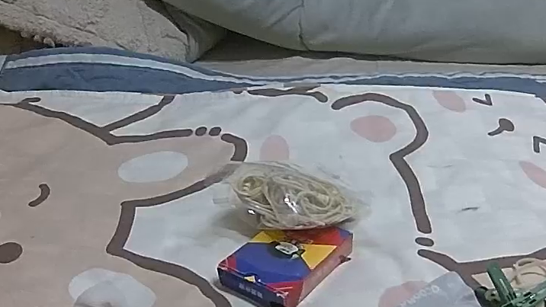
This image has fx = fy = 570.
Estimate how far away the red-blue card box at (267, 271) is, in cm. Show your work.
Physical size: about 8.7 cm
Edges: (217, 277), (336, 265)
Size in pixels = sqrt((336 - 217)^2 + (277 - 265)^2) = 120 px
Distance from the camera = focal length * physical size / size in pixels = 570 * 8.7 / 120 = 41.3 cm
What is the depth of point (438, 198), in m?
0.466
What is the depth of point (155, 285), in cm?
40.2
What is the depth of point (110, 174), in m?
0.518
